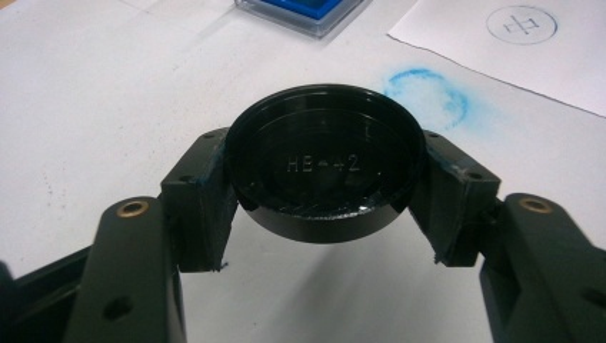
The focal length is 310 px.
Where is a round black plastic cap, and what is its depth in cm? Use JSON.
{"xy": [325, 143], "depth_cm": 10.3}
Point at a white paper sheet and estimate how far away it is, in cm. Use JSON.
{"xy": [533, 43], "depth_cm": 18.6}
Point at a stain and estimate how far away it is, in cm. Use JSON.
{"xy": [418, 87], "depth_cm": 18.0}
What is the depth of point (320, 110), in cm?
10.6
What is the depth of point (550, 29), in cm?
19.1
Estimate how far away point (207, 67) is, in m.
0.215
